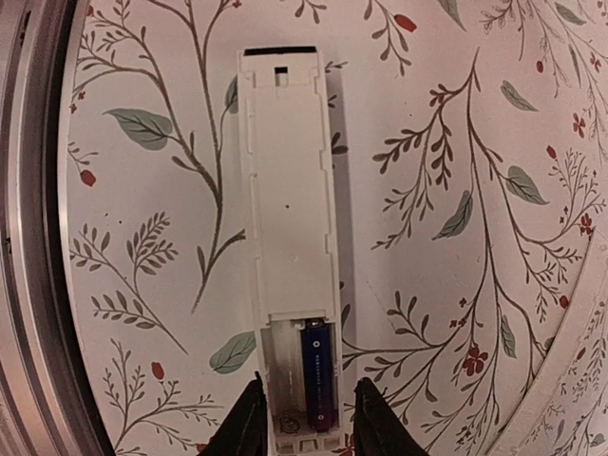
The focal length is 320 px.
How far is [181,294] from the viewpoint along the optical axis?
120mm

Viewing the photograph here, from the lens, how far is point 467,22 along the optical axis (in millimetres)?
127

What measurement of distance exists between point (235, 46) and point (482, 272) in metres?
0.146

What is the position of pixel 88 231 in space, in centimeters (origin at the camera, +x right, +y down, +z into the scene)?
(-9.1, 0.2, 11.5)

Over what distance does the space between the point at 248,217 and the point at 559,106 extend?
0.175 metres

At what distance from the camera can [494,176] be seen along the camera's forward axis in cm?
13.1

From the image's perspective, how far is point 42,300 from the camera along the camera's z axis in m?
0.116

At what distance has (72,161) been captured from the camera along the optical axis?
113 millimetres

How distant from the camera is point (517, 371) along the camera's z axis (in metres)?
0.137

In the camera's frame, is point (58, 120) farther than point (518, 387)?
No

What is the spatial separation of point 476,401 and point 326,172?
0.140m

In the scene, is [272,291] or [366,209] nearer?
[272,291]

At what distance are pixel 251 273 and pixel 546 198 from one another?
5.82 inches

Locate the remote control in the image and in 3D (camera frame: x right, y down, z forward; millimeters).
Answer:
[285, 218], at (-6, -2, 99)

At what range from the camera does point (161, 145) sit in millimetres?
117

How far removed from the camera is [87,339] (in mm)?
117

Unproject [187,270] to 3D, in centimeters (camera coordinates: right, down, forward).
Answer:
(-4.6, 1.7, 12.0)

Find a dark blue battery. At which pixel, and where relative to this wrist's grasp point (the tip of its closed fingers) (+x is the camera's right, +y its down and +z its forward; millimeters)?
(318,375), offset (3, -2, 8)
